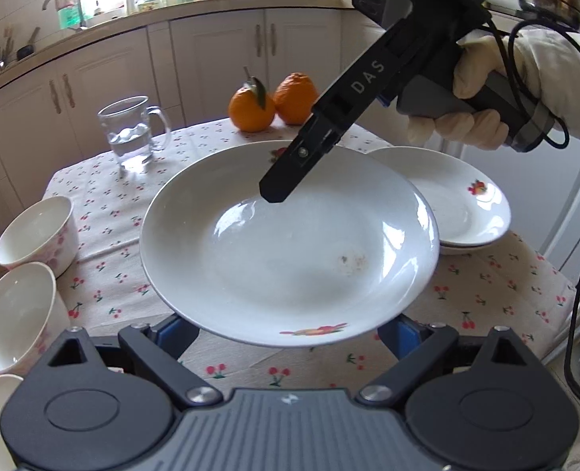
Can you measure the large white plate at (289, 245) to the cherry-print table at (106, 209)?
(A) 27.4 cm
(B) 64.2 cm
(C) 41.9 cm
(A) 27.4 cm
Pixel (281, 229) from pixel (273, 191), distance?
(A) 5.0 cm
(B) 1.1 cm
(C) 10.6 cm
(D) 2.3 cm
(A) 5.0 cm
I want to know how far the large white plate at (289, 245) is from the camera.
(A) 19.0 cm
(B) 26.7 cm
(A) 19.0 cm
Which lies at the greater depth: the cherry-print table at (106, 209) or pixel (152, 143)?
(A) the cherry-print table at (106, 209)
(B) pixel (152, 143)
(B) pixel (152, 143)
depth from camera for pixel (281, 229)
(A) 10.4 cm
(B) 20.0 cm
(B) 20.0 cm
